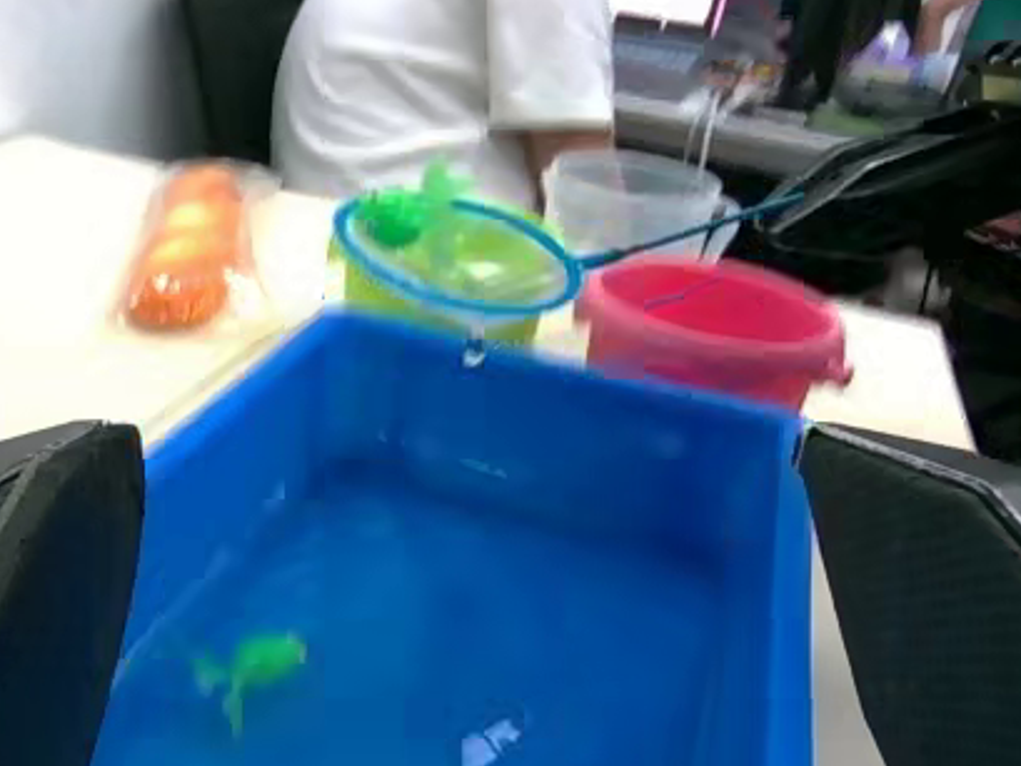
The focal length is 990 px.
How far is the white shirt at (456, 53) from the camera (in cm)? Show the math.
True size: about 33.5 cm
Edge pixels: (283, 53), (610, 53)
Size in pixels = 610 - 283 = 327 px
Depth = focal length * true size / size in pixels = 990 * 33.5 / 327 = 101.4 cm
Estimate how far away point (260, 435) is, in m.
0.34
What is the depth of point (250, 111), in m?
1.05
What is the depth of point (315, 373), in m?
0.38
